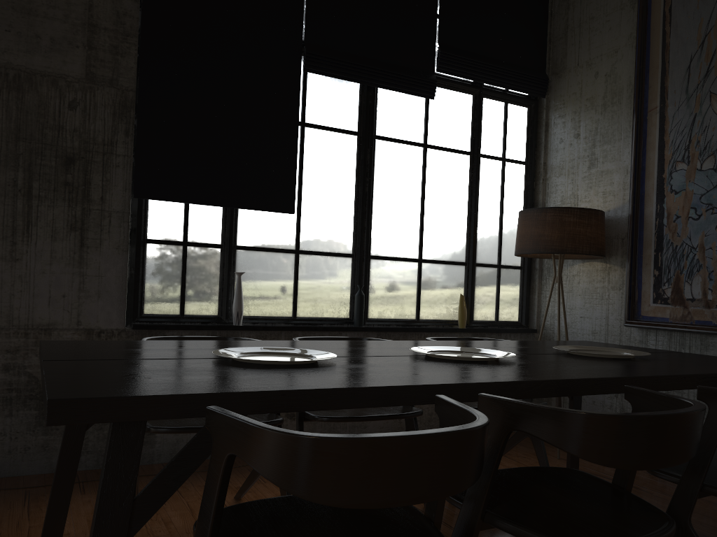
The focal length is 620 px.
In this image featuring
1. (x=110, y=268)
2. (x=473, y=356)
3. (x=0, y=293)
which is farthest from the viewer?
(x=110, y=268)

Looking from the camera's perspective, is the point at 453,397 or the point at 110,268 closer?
the point at 453,397

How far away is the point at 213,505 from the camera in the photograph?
62.7 inches

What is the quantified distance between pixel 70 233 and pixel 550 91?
180 inches

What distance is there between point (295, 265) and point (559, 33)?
3.52 meters

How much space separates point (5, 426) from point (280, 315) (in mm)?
2025

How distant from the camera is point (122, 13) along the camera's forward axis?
169 inches

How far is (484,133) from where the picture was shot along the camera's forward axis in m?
5.89

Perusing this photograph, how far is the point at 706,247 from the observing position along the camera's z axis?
4.57 metres

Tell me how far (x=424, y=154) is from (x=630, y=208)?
70.5 inches

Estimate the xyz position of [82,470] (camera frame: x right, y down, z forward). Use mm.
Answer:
(-1873, 1239, 4208)

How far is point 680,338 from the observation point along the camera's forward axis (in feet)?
15.7

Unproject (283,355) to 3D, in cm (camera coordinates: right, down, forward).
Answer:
(-34, 30, 279)

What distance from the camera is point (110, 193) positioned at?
427 centimetres

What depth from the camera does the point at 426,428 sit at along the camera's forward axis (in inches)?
217

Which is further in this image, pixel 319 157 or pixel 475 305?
pixel 475 305

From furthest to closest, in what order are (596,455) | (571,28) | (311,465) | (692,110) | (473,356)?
(571,28), (692,110), (473,356), (596,455), (311,465)

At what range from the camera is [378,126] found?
5352 mm

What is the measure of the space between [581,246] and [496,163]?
4.48ft

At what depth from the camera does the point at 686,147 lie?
474 cm

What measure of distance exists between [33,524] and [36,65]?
2.83 metres

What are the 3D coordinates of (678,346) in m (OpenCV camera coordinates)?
(2.47, 0.45, 4.80)

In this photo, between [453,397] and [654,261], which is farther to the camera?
[654,261]
